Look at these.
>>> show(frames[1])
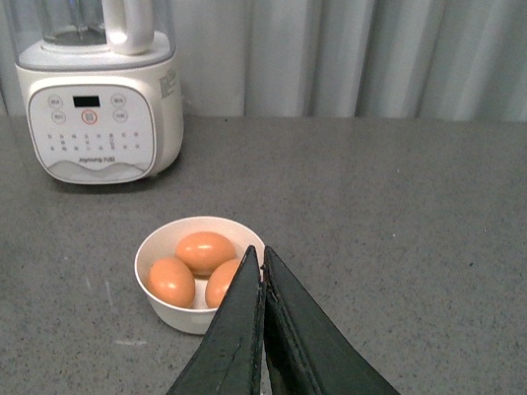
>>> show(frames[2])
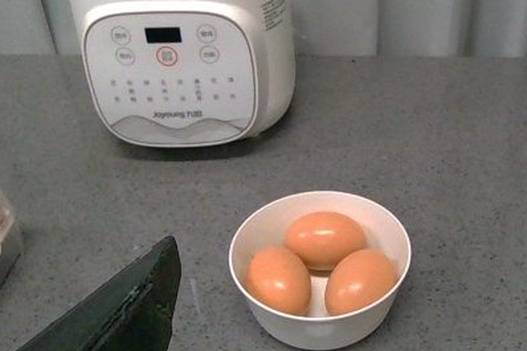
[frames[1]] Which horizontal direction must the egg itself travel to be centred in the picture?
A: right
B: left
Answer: A
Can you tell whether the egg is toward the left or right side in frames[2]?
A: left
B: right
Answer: B
